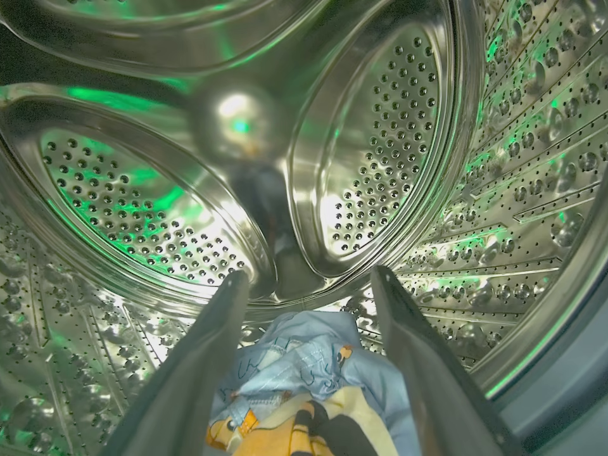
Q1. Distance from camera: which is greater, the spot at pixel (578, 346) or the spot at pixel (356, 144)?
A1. The spot at pixel (356, 144)

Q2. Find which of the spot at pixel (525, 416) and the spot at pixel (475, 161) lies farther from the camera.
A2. The spot at pixel (475, 161)

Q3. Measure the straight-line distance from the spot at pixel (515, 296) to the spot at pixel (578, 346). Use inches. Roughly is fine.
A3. Approximately 5 in

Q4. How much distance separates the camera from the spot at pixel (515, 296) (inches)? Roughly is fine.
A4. Approximately 9 in

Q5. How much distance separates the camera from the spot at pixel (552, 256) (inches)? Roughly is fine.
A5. Approximately 8 in

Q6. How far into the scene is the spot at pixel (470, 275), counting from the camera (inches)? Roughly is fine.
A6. Approximately 12 in

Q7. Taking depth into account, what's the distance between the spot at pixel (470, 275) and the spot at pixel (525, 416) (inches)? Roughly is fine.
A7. Approximately 7 in

